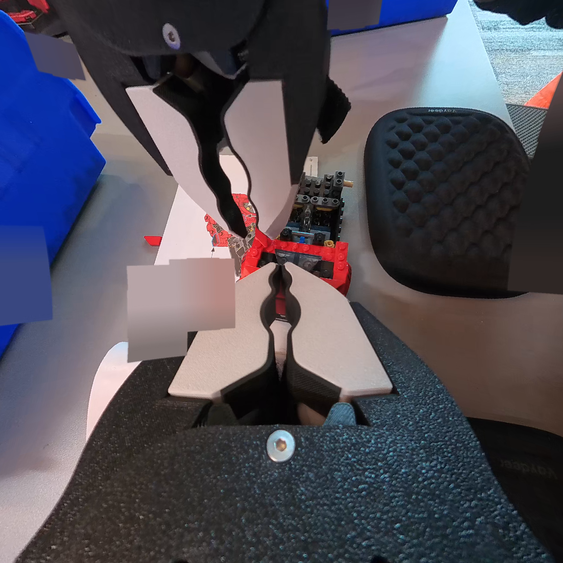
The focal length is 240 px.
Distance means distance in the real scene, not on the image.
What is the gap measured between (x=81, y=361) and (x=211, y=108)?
0.591 feet

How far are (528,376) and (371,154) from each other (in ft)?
0.642

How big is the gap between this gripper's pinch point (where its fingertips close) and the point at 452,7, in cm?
42.6

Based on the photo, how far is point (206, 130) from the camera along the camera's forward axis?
4.31 inches

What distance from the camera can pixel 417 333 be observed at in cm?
16.0

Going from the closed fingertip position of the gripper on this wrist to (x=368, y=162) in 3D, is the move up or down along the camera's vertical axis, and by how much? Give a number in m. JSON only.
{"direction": "up", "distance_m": 0.096}

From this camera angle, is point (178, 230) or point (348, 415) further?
point (178, 230)

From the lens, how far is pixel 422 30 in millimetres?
302

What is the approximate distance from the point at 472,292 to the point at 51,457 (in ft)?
0.943

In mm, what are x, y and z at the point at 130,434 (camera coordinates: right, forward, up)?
(-36, 56, -36)

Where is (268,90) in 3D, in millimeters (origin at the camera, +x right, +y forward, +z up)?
(-5, 84, 68)

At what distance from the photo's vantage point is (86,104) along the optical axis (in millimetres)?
193

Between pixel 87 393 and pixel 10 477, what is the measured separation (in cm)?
5.5

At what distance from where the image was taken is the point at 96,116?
0.203 m

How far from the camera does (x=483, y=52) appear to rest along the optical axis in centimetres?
27.6

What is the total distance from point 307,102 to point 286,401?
0.150 metres

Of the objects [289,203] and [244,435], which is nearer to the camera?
[244,435]

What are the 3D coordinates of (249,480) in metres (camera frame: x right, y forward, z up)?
(-0.006, 0.045, -0.038)

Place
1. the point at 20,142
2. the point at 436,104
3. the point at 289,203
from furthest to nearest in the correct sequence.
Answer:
the point at 436,104 → the point at 20,142 → the point at 289,203

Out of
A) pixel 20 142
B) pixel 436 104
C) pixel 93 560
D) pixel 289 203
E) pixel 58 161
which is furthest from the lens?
pixel 436 104

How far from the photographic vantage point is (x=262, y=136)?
98mm

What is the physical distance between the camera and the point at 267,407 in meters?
0.145

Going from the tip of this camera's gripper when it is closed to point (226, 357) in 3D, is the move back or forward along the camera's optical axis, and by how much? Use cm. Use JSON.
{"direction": "back", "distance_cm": 7.0}

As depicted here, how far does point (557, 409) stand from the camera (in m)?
0.139

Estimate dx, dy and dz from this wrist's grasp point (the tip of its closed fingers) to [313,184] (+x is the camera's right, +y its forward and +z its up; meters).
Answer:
(0.027, 0.056, 0.073)

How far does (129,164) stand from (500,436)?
0.350 metres

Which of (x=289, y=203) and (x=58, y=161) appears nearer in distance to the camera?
(x=289, y=203)
